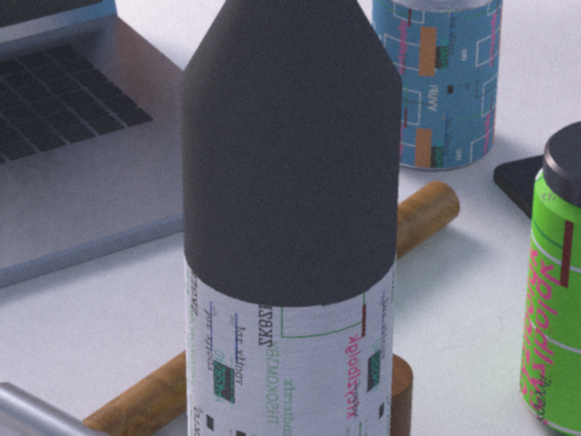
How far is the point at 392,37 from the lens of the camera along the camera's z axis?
1210 mm

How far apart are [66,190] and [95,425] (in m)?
0.23

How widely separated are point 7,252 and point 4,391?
14.5 centimetres

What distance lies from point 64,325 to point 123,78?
24.6cm

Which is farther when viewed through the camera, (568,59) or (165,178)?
(568,59)

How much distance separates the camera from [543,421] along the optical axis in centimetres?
103.8

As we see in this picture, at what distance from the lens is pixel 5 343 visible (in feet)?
3.61

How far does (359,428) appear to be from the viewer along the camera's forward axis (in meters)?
0.90

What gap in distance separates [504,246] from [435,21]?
0.13m

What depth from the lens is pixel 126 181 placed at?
3.986 feet

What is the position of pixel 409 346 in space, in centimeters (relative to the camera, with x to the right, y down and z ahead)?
(6.1, 6.6, 110.2)

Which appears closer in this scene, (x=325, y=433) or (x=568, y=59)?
(x=325, y=433)

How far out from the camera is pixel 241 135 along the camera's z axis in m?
0.82

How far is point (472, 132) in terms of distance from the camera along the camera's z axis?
123.8 cm

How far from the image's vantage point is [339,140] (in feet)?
2.69

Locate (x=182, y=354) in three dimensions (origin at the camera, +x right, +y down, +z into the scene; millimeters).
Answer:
(-52, 67, 1052)

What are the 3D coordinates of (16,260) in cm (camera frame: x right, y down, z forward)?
(-14.5, 2.2, 114.6)

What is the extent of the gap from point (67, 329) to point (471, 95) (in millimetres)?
275

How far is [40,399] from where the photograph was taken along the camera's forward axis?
1.02 metres

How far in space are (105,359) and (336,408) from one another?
23.1 cm

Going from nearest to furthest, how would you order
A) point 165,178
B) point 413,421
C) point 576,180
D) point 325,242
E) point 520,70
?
point 325,242 → point 576,180 → point 413,421 → point 165,178 → point 520,70

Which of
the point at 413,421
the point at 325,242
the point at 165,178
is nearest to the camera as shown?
the point at 325,242
